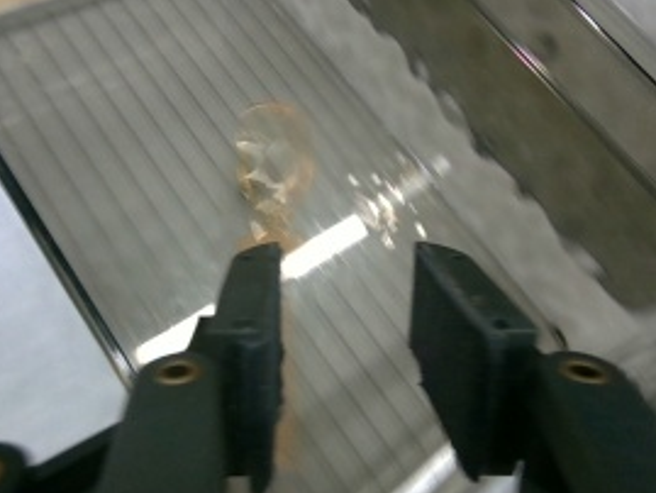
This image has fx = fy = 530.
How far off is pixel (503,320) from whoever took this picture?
Pixel (503,320) is at a depth of 3.0 in.

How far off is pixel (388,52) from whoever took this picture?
Pixel (388,52) is at a depth of 8.6 in.

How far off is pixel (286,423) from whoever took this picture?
Pixel (286,423) is at a depth of 7.1 in.

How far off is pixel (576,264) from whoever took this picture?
Pixel (576,264) is at a depth of 7.7 in.

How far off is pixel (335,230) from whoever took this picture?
Pixel (335,230) is at a depth of 8.5 in.

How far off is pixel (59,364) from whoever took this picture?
Pixel (59,364) is at a depth of 6.7 in.

